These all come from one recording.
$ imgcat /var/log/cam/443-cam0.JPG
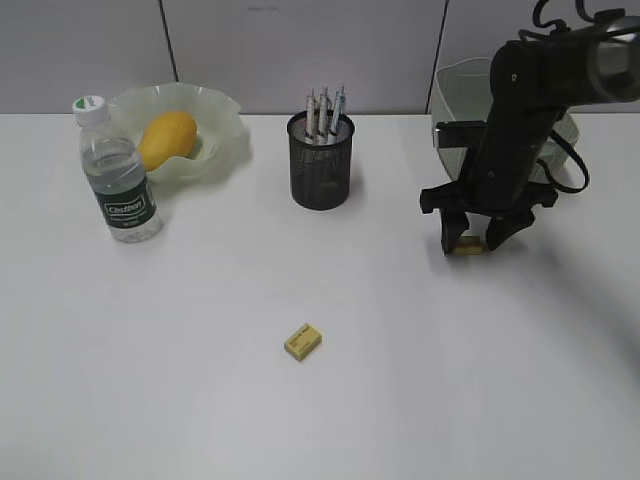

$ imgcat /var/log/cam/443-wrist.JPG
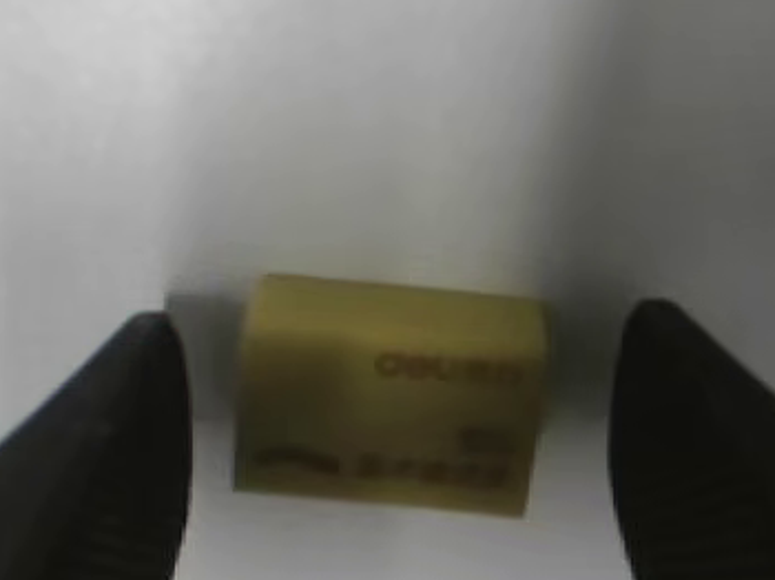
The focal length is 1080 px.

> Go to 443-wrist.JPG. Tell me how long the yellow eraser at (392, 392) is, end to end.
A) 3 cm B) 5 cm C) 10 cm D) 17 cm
A
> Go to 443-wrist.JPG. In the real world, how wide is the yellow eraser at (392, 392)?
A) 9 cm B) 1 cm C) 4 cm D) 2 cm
D
